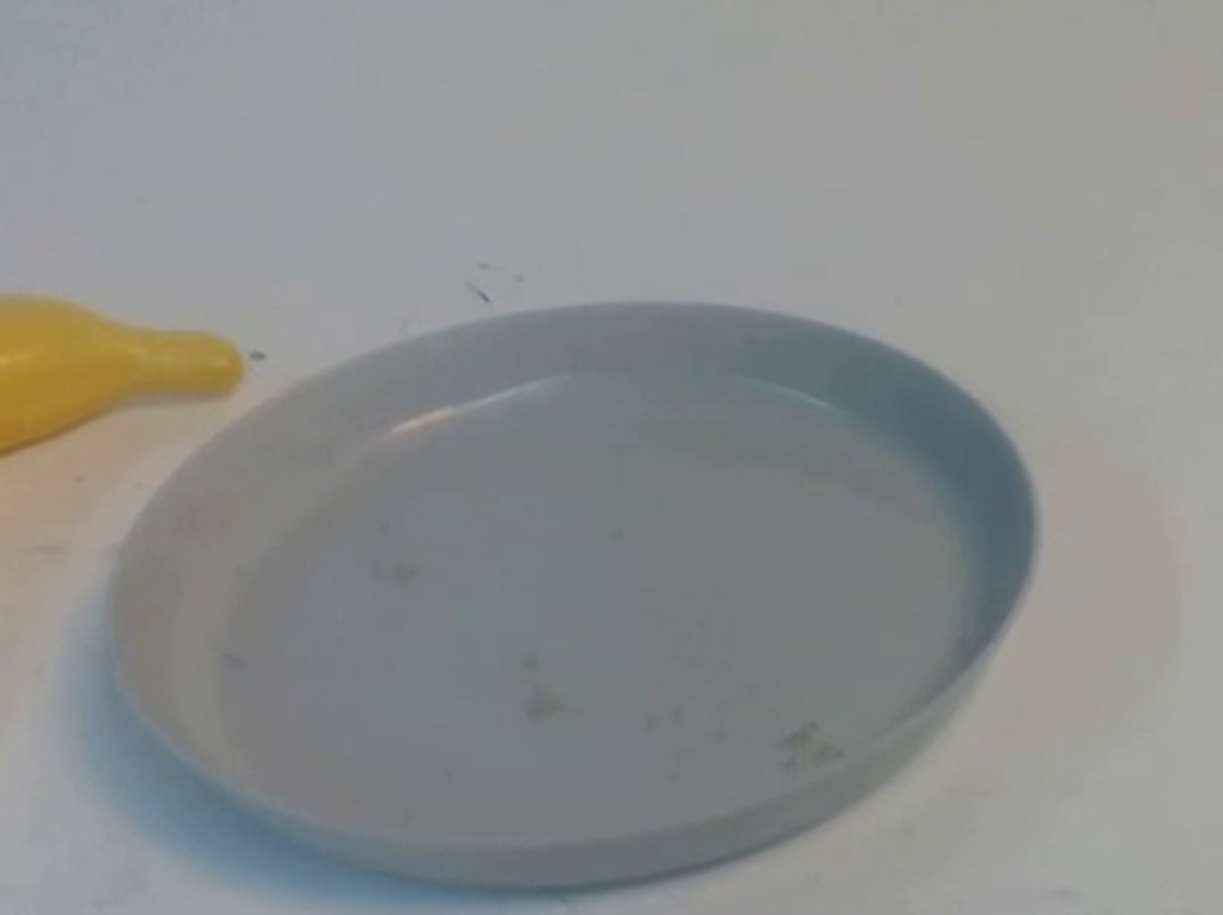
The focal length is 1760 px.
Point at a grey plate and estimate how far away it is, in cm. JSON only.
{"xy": [570, 593], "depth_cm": 36.4}
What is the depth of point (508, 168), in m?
0.520
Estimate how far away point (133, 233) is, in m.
0.497
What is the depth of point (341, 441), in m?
0.402
